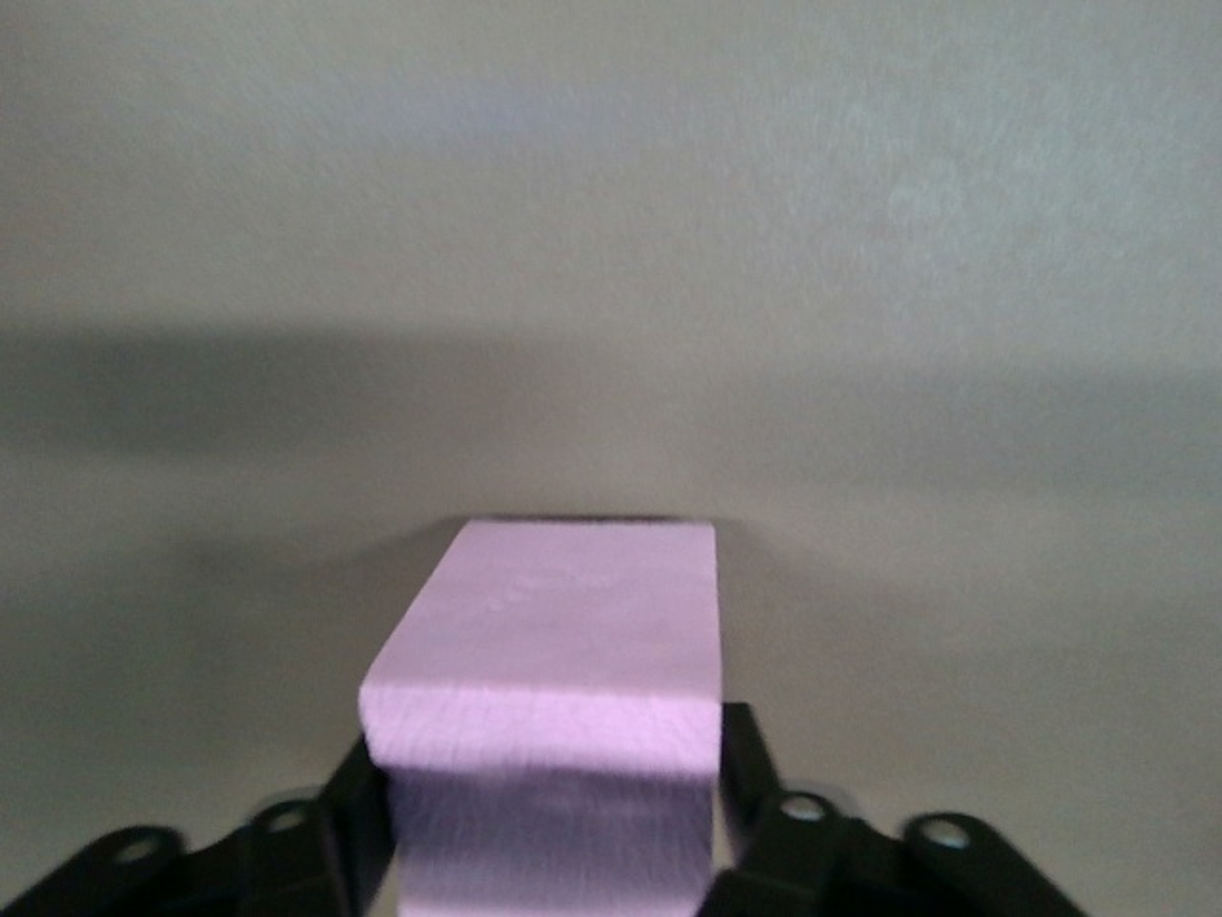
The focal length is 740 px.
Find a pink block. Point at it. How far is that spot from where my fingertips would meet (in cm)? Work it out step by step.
Where the fingertips would meet: pixel (566, 730), depth ≈ 16.4 cm
Pink block: pixel (541, 698), depth ≈ 11.6 cm
Ahead = object depth - fingertip depth = 11.6 - 16.4 = -4.8 cm
Right of the fingertips ≈ -0.1 cm
Down from the fingertips ≈ -2.3 cm
Distance = sqrt(ahead^2 + right^2 + down^2) = sqrt((-4.8)^2 + (-0.1)^2 + (-2.3)^2) = 5.3 cm
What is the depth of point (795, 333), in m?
0.175
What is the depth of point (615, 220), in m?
0.169
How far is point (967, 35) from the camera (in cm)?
16.0
